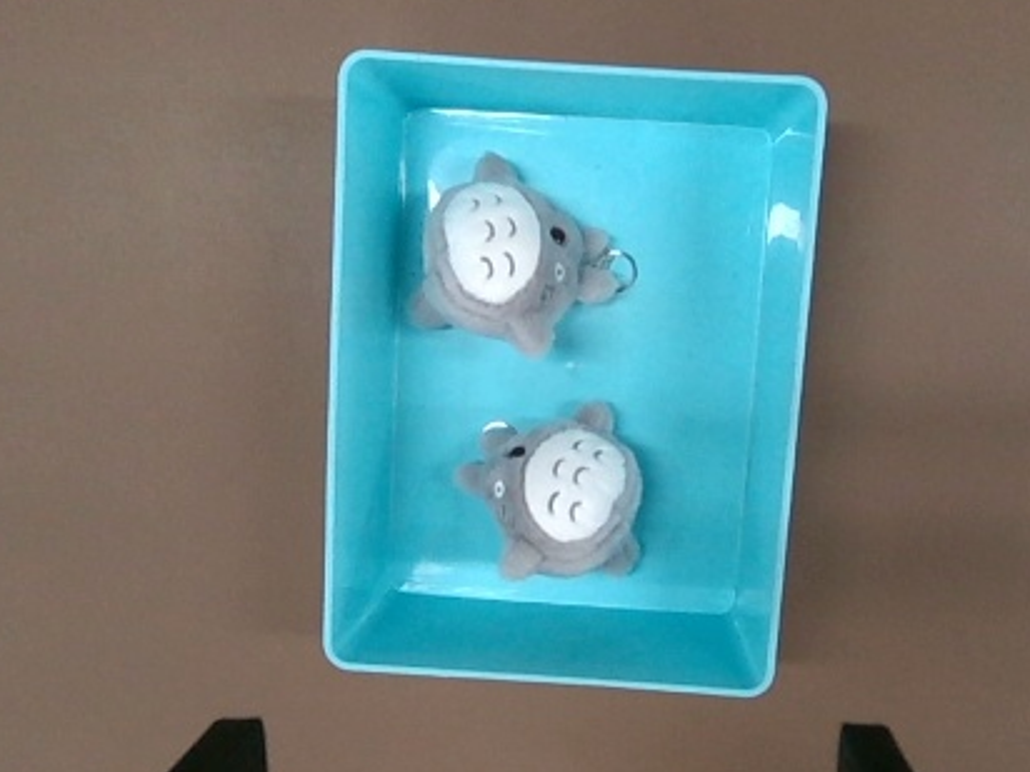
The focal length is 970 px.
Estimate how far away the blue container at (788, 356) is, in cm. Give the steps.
Actual span ≈ 32.4 cm
Opposite edges: (548, 683), (584, 67)
Apparent span = √((584 − 548)² + (683 − 67)²) = 617 px
Distance from the camera = focal length × actual span ÷ apparent span = 970 × 32.4 ÷ 617 = 50.9 cm
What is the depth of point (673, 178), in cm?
57.9
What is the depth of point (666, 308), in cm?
59.0
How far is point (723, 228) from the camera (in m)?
0.583
